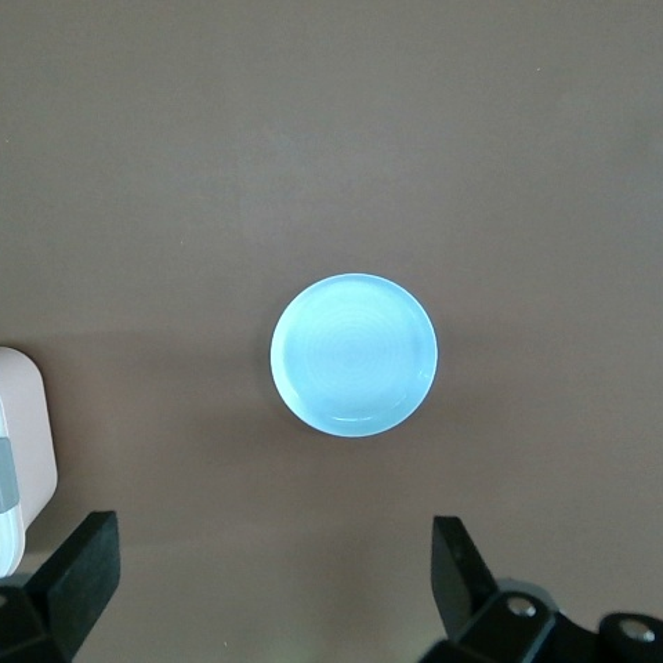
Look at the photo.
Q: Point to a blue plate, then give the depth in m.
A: <354, 354>, 0.605 m
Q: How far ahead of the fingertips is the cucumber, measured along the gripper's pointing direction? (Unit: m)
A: There isn't a cucumber in this view.
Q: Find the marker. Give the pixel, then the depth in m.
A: This photo doesn't show any marker.
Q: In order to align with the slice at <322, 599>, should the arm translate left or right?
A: No slice in view, so I can't say.
